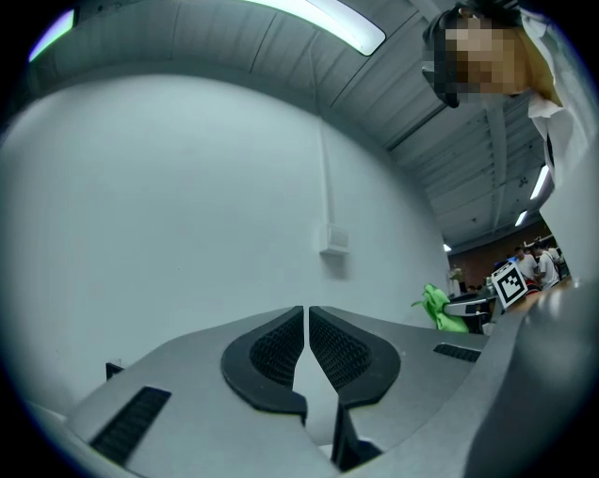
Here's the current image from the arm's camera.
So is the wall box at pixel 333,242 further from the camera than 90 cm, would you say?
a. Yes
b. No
b.
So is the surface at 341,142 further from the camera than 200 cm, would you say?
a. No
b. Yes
a.
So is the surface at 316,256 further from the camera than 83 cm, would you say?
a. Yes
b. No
b.
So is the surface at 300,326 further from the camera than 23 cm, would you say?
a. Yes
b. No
b.
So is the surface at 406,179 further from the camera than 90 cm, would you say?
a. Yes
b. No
a.
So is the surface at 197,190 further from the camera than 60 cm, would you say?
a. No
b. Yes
a.
